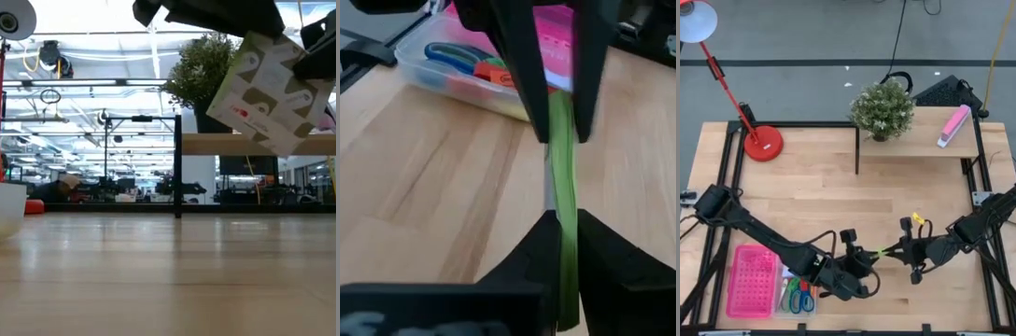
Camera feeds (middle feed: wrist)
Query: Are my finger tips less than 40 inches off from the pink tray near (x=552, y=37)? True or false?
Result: True.
